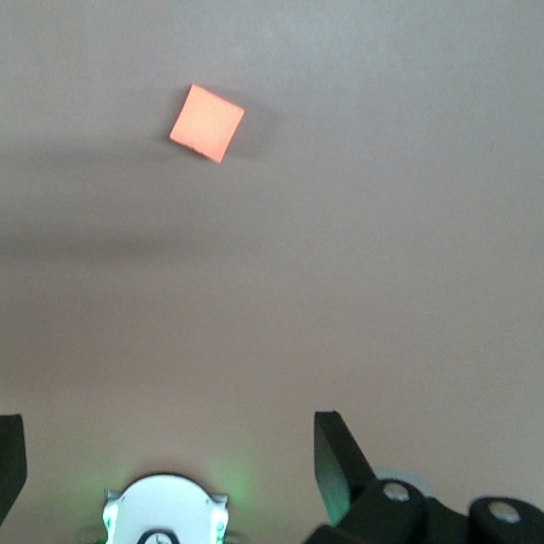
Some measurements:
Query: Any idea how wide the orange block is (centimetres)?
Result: approx. 6.1 cm
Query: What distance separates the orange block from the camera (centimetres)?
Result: approx. 53.6 cm
